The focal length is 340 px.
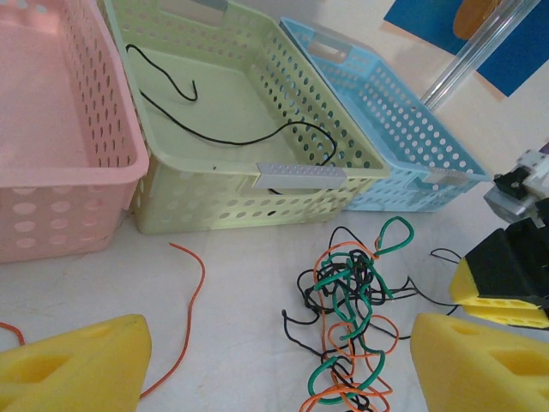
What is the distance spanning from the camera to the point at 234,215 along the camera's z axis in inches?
10.22

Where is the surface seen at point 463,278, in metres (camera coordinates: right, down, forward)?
(0.155, 0.060, 0.276)

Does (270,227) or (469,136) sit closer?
(270,227)

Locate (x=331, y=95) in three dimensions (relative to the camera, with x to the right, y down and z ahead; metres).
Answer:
(0.059, -0.115, 0.352)

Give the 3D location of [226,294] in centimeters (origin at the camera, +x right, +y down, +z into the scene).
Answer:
(-3.5, 6.3, 23.8)

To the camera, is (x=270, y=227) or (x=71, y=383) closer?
(x=71, y=383)

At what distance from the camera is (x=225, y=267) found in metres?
0.253

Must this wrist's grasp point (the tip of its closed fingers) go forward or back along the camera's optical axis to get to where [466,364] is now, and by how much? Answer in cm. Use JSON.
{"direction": "back", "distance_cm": 2.5}

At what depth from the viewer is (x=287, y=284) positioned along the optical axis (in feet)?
0.884

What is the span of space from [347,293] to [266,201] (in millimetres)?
97

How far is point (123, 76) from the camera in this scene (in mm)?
209

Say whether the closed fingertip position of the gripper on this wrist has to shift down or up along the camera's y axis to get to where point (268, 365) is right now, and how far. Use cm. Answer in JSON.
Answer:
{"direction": "down", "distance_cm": 6.9}

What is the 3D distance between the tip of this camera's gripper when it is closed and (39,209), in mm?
134

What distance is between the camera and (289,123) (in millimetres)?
386

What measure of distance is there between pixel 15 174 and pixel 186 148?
188mm

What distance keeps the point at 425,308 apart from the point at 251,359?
196 mm

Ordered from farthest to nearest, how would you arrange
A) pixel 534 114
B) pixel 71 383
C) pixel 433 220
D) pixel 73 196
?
pixel 534 114 > pixel 433 220 > pixel 73 196 > pixel 71 383

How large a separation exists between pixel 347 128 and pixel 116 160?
8.59 inches

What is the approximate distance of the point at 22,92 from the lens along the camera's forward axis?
268 mm

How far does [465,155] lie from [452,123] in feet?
1.281

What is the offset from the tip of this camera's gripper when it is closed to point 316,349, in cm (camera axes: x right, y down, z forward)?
(2.9, 6.9, 14.9)

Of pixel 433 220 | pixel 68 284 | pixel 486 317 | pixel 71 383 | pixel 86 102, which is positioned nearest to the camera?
pixel 71 383

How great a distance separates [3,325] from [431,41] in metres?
0.781

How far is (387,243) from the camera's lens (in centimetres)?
37.0

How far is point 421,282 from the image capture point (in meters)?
0.351

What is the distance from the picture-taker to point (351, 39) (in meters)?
0.598

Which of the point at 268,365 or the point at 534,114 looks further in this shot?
the point at 534,114
